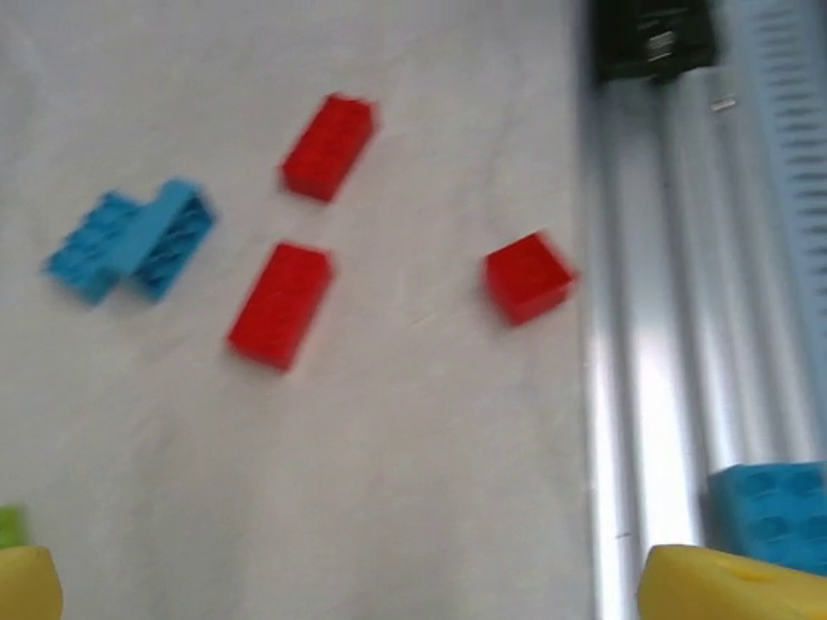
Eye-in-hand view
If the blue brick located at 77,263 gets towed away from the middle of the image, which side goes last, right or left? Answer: right
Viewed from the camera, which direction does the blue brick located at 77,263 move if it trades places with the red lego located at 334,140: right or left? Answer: right
